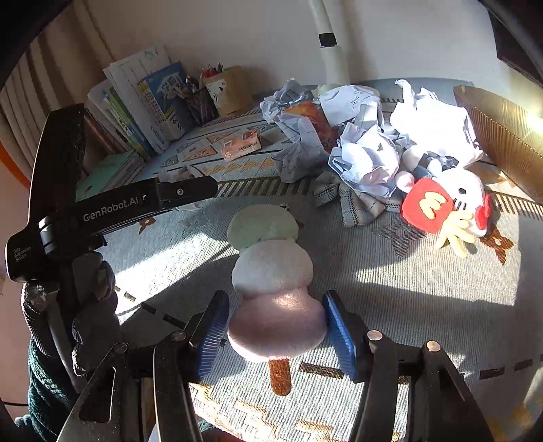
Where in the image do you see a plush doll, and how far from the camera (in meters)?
[451,207], 0.099 meters

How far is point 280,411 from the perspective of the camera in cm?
9.0

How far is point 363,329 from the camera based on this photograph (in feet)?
0.258

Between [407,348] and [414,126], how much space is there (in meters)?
0.161

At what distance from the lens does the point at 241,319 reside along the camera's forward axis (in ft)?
0.316

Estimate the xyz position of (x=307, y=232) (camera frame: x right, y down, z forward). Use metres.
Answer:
(0.026, -0.007, 0.162)

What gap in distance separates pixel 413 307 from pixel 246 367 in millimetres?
110

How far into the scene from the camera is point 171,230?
222 millimetres

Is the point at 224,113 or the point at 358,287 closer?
the point at 358,287

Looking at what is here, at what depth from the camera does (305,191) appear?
19.1 cm

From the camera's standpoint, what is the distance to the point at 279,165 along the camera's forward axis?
0.205 meters

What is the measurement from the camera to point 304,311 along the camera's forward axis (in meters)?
0.098

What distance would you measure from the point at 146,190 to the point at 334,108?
0.184m

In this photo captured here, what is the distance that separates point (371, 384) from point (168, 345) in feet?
0.242

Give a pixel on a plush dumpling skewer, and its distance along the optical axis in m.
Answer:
(272, 272), 0.107 m

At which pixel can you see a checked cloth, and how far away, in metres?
(353, 201), 0.147 metres

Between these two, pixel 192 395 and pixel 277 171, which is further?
pixel 277 171

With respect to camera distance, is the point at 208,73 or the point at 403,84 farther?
the point at 208,73

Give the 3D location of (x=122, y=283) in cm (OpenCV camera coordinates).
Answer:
(-18.0, 5.0, 19.8)

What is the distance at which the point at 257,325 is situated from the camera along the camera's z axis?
9.3 cm
